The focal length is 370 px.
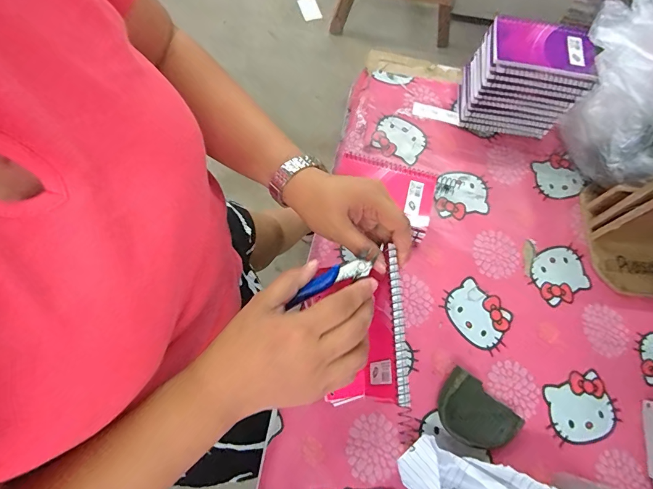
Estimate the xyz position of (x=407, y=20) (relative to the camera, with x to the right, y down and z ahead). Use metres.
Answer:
(0.364, -1.004, 1.649)

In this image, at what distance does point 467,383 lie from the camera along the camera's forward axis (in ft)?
1.356

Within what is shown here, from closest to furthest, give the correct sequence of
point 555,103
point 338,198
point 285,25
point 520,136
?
point 338,198, point 555,103, point 520,136, point 285,25

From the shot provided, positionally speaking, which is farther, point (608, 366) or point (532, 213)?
point (532, 213)

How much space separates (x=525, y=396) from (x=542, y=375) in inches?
1.35

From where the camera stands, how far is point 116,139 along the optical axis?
22.5 centimetres

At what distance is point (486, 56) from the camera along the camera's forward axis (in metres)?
0.485

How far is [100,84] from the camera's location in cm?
22.0

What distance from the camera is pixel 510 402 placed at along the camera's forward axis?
17.07 inches

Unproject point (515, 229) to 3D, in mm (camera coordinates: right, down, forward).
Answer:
(264, -21, 510)

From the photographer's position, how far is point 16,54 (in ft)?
0.606

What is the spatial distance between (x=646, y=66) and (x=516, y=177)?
186mm

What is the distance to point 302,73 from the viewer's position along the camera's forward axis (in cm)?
148.7

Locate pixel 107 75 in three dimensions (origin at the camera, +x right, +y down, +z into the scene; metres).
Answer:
(-0.129, -0.101, 0.224)

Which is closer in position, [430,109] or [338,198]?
[338,198]

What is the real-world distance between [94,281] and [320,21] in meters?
1.713

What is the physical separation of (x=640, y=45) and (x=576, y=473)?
47.3 centimetres

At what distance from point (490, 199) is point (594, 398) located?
277mm

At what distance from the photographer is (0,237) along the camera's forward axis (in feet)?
0.593

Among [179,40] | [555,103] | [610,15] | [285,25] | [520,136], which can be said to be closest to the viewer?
[179,40]

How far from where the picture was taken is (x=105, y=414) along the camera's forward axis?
0.233 m

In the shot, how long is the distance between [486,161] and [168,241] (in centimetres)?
47.1

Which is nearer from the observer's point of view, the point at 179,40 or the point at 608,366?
the point at 179,40
